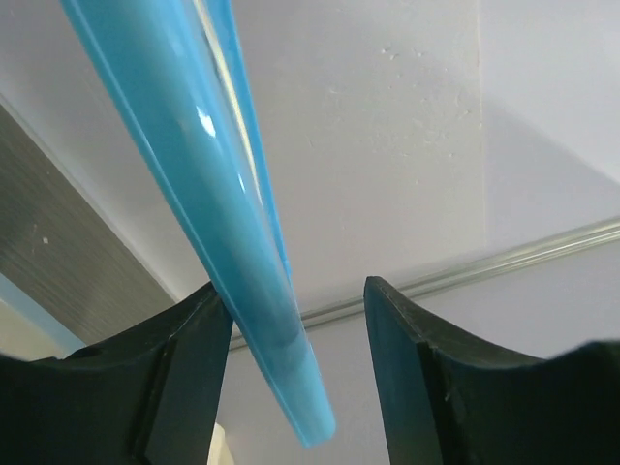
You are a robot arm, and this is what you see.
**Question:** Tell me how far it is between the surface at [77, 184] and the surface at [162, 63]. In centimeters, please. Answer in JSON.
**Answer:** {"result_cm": 56.8}

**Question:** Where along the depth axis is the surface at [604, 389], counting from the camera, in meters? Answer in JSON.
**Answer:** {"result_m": 0.036}

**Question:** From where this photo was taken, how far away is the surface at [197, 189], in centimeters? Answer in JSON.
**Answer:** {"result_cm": 9.0}

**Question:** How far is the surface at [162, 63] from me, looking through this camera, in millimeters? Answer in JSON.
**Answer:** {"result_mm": 73}

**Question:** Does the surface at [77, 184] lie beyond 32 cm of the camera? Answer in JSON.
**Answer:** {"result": true}

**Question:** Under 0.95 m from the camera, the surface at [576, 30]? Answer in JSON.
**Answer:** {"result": true}

